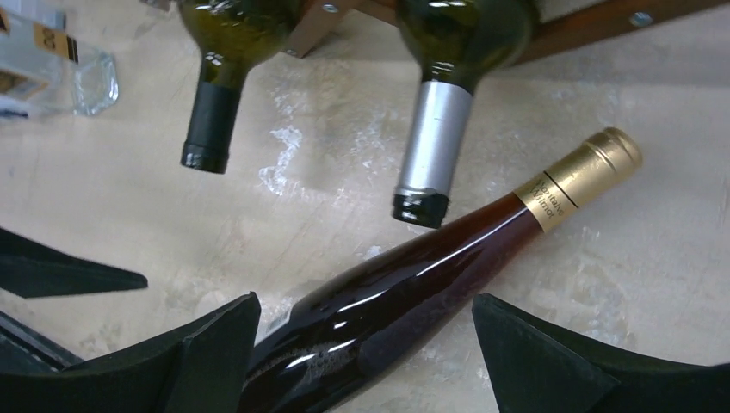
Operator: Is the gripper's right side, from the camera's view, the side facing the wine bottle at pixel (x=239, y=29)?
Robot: no
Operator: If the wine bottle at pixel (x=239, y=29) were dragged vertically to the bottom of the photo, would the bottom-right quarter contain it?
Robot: no
